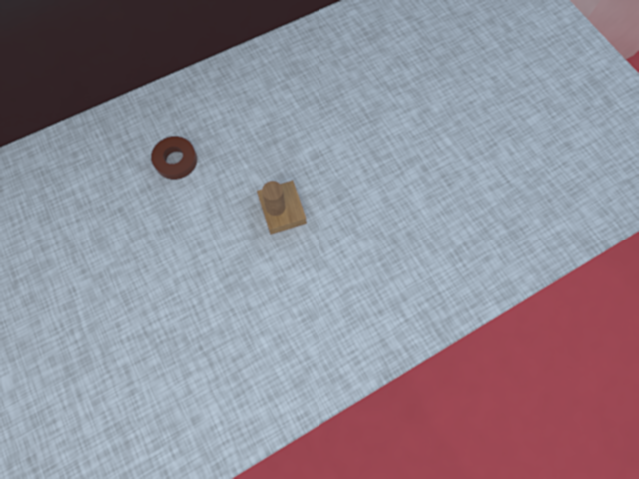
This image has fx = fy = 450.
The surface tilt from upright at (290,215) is 89 deg.
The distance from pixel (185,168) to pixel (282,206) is 181 mm.
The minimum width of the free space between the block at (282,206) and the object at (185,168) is 119 mm.
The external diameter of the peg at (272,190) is 30 mm.
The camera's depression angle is 71 deg.
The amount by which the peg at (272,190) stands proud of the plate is 61 mm.
